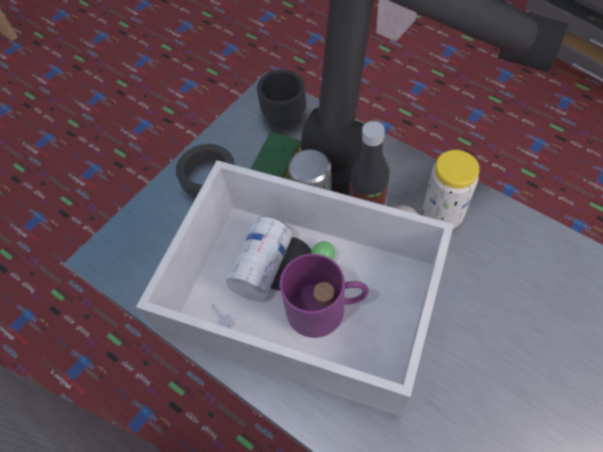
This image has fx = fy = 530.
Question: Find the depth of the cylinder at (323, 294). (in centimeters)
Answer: The depth of the cylinder at (323, 294) is 82.3 centimetres.

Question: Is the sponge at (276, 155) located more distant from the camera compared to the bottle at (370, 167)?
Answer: yes

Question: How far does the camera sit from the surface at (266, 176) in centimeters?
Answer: The distance from the camera to the surface at (266, 176) is 83.3 centimetres.

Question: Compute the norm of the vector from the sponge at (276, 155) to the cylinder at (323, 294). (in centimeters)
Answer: The 3D distance between the sponge at (276, 155) and the cylinder at (323, 294) comes to 28.5 centimetres.

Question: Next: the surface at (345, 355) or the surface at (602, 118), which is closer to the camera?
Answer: Of the two, the surface at (345, 355) and the surface at (602, 118), the one nearest the camera is the surface at (345, 355).

